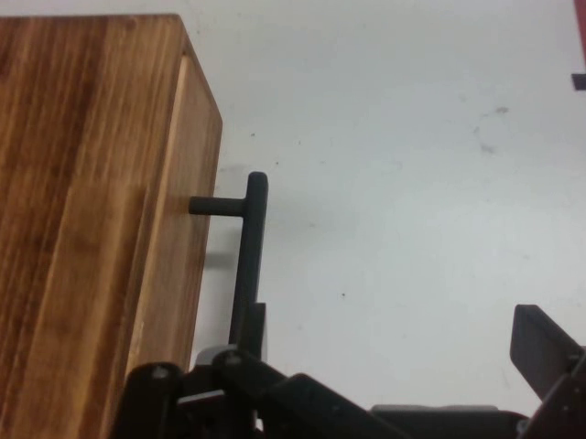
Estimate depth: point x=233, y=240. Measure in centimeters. Roughly 46.3 cm.
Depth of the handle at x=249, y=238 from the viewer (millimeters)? Approximately 385 mm.
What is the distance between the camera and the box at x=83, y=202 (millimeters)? 332 mm from the camera.
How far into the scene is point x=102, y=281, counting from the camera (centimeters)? It's about 31.3 cm away.
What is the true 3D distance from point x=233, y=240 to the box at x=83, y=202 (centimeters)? Around 15.3 cm.
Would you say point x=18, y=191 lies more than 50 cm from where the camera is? no
